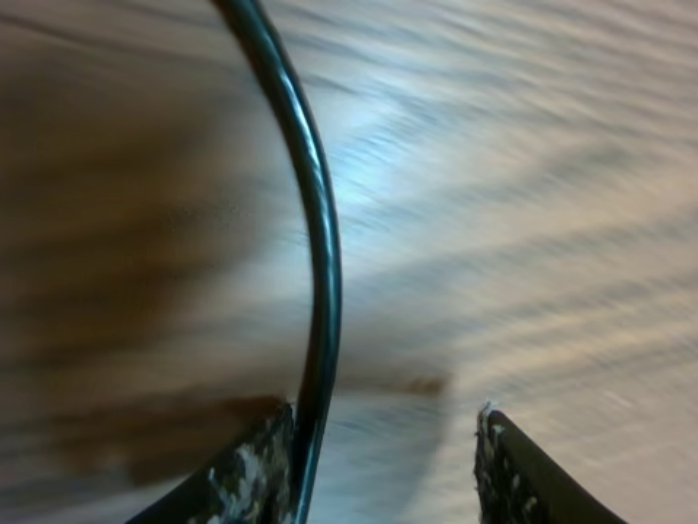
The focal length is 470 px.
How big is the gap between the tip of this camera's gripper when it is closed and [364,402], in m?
0.010

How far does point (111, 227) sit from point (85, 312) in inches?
0.61

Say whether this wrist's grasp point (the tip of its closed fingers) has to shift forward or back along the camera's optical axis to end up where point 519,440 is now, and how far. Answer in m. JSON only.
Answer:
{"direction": "back", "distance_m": 0.020}

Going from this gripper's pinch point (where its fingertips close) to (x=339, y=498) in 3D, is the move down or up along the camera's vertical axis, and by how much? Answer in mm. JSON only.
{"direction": "down", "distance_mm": 19}

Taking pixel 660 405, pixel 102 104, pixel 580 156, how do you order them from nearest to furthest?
pixel 102 104 < pixel 580 156 < pixel 660 405

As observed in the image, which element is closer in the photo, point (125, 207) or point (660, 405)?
point (125, 207)

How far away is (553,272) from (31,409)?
10.9cm

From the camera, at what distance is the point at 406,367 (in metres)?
0.104

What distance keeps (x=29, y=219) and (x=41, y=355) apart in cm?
2.4

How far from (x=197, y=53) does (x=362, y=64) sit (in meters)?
0.030

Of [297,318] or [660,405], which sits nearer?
[297,318]

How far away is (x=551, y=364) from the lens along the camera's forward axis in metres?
0.114

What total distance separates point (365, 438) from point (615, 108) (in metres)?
0.096

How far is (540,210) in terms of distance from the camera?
10.5 centimetres

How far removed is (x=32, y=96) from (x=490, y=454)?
9.5 centimetres

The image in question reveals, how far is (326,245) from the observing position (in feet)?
0.308

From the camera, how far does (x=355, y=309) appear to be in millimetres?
99

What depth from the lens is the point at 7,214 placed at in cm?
8.1

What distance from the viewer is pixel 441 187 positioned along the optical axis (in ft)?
0.323

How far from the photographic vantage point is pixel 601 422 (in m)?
0.121

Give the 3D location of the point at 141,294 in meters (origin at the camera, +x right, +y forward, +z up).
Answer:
(-0.037, 0.088, -0.006)

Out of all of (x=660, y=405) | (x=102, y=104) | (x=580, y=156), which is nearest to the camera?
(x=102, y=104)

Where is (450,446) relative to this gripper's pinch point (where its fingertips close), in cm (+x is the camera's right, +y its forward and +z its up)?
(1.6, 1.6, -1.0)

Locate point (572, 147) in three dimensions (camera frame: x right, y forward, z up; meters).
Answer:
(0.051, 0.104, 0.026)

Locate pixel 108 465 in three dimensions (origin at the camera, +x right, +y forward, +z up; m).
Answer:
(-0.045, 0.092, -0.038)

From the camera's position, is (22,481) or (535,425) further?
(535,425)

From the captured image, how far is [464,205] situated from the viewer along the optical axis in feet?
0.330
